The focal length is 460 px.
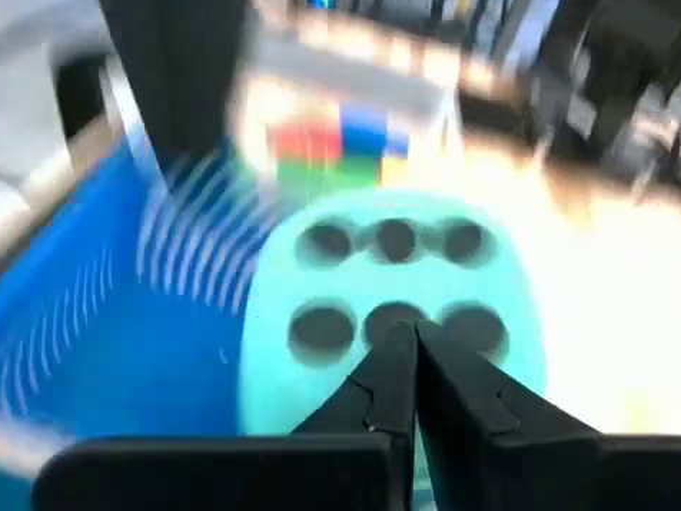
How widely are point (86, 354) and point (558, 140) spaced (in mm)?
429

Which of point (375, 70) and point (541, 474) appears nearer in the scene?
point (541, 474)

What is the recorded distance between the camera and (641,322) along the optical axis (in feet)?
1.039

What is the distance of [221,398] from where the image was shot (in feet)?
0.738

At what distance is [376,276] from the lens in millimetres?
122

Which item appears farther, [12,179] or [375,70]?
[12,179]

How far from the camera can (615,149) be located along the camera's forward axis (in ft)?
1.454

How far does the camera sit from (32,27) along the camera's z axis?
2.116 meters

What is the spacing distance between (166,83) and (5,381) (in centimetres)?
16.6

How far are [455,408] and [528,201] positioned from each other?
1.208 feet

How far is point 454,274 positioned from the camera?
119mm

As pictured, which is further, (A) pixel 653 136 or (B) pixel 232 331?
(A) pixel 653 136

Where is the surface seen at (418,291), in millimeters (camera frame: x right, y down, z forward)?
(20, 9, 117)

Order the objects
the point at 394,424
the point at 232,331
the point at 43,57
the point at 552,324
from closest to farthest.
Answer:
the point at 394,424
the point at 232,331
the point at 552,324
the point at 43,57

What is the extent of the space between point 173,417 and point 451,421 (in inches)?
6.99

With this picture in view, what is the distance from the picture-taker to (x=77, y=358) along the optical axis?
0.733ft

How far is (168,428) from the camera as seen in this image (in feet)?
0.693

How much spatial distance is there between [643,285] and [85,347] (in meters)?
0.379

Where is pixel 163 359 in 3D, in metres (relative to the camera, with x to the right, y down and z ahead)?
(-0.086, 0.051, 0.234)

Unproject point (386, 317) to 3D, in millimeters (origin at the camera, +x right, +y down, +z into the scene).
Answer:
(12, 15, 114)

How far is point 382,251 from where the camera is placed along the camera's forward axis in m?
0.126

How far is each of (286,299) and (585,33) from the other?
0.401 metres

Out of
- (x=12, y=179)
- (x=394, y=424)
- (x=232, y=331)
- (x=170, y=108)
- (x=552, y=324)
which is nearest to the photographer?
(x=394, y=424)
